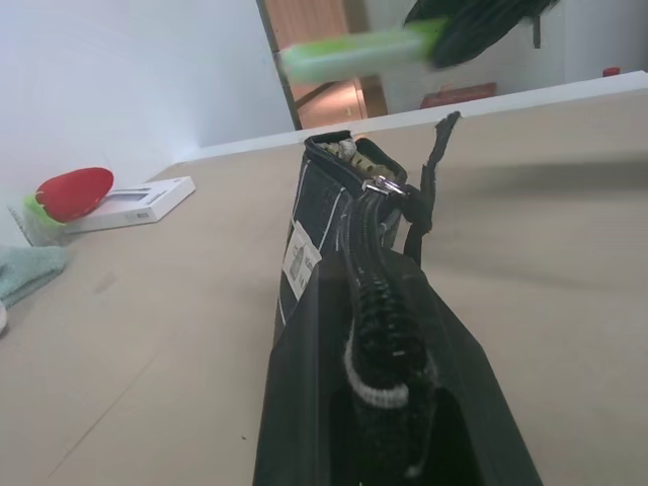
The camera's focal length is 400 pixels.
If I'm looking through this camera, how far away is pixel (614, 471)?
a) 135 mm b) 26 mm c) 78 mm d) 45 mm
a
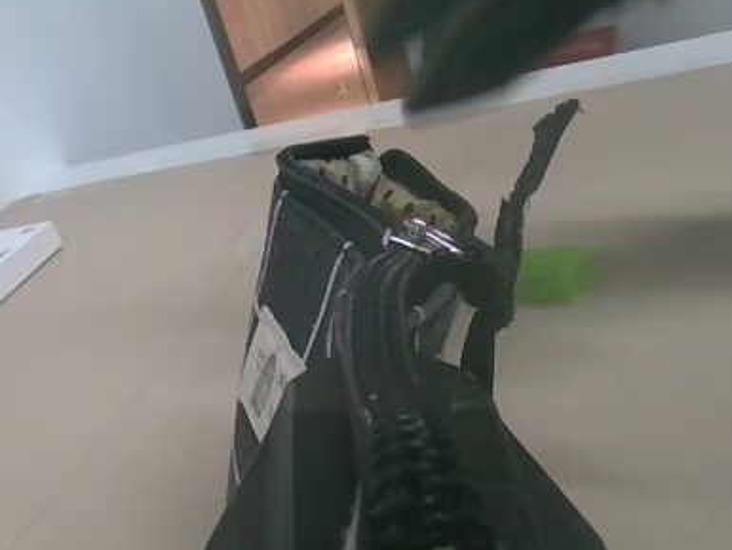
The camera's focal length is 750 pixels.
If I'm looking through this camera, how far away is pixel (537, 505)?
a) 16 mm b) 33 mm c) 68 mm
c
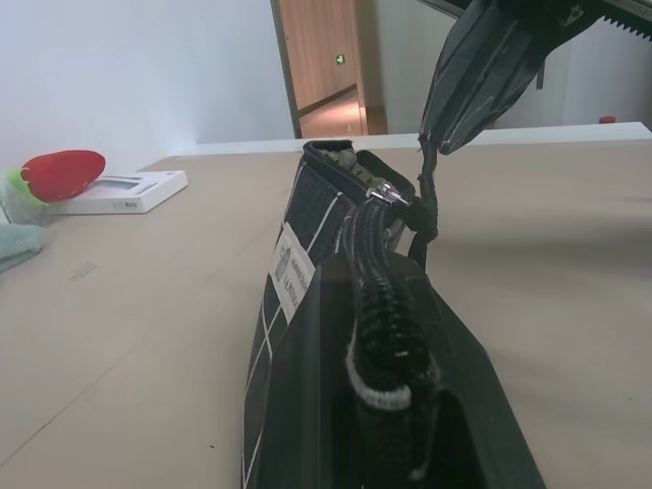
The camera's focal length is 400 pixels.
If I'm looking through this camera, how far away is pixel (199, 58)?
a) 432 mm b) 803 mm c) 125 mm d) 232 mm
b
